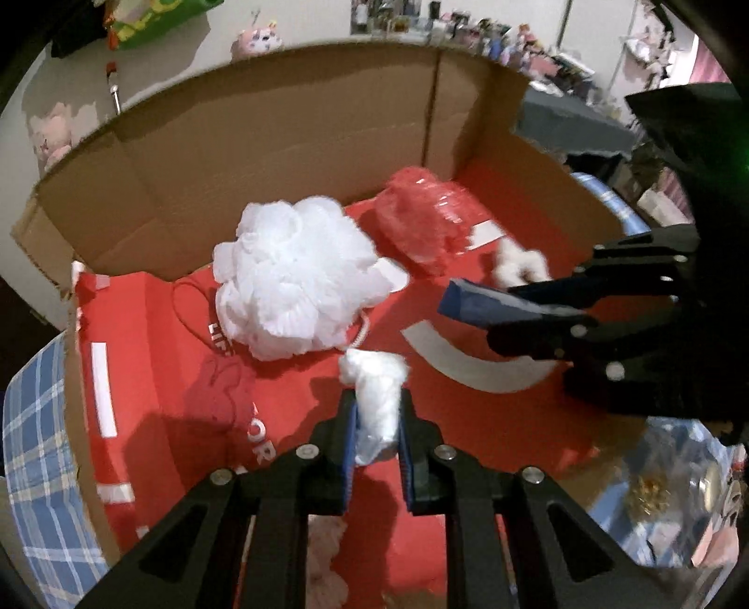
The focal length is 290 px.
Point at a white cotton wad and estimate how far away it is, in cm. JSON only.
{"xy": [378, 375], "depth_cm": 11.5}
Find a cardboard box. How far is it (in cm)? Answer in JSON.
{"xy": [146, 195], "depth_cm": 11.9}
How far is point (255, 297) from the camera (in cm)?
11.0
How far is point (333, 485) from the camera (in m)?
0.070
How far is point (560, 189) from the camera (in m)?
0.179
